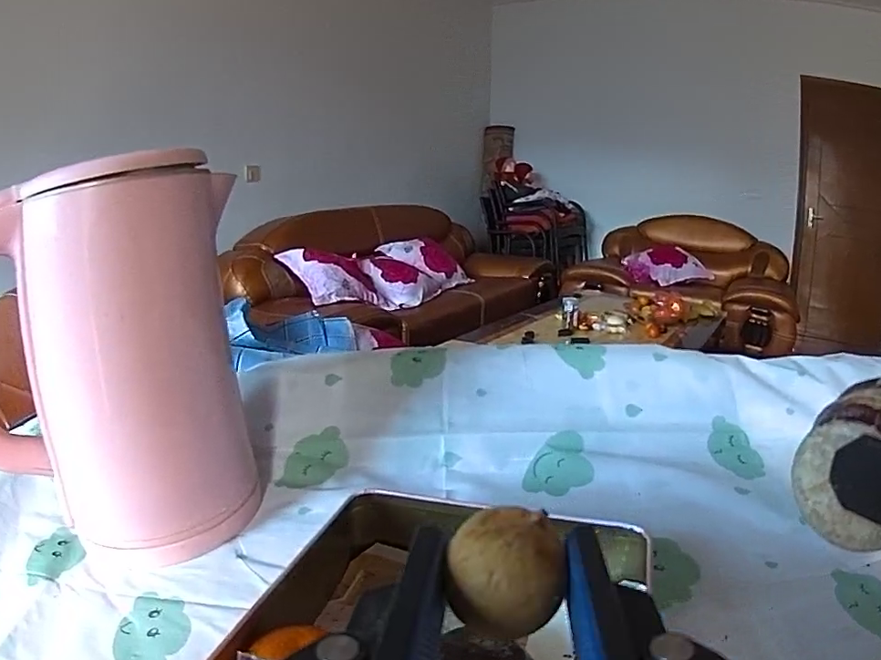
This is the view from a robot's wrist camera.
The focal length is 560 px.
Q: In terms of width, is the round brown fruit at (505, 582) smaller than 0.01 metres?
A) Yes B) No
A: B) No
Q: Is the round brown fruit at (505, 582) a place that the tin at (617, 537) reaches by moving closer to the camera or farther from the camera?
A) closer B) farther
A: A) closer
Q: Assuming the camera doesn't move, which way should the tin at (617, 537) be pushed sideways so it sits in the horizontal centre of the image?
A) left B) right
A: A) left
